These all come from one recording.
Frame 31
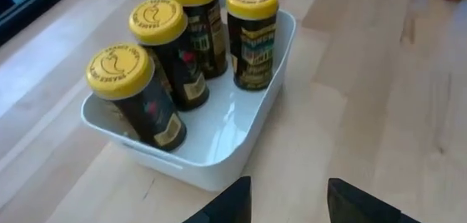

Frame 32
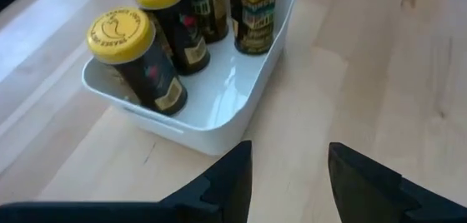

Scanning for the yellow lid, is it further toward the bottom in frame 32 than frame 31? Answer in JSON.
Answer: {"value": "no"}
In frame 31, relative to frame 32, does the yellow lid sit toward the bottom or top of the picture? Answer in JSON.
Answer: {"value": "bottom"}
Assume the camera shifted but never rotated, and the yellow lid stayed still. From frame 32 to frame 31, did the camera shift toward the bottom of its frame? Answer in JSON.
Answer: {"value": "no"}
